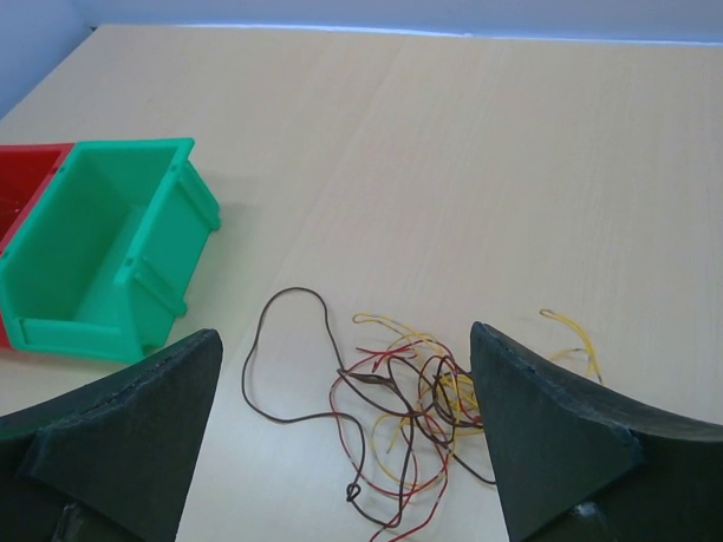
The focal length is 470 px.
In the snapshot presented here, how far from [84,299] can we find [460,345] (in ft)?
1.084

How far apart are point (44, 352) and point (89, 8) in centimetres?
62.5

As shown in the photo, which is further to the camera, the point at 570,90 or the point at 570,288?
the point at 570,90

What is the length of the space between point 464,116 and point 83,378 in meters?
0.410

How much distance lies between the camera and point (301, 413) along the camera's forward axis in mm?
322

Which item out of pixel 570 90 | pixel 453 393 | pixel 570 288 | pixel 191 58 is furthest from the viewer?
pixel 191 58

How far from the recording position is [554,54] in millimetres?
476

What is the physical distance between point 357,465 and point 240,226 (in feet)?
0.787

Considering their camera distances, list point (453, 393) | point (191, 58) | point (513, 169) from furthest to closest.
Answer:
point (191, 58) > point (513, 169) > point (453, 393)

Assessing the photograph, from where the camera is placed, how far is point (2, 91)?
2.180 feet

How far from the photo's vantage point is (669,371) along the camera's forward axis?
11.48 inches

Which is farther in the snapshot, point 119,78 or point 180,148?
point 119,78

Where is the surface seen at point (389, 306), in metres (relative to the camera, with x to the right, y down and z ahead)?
(0.021, 0.027, 0.355)

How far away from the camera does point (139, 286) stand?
0.333m

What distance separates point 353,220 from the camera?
408 mm

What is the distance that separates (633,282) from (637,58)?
0.258 m

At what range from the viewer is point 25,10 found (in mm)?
672

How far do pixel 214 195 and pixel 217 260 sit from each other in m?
0.082

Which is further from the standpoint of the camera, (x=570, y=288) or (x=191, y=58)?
(x=191, y=58)

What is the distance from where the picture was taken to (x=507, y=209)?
1.259 feet

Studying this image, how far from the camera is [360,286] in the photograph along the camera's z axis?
1.214 ft

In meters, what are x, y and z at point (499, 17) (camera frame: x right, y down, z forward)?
(0.147, -0.272, 0.500)

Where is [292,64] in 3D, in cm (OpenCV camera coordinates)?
(-8.2, -24.6, 55.7)
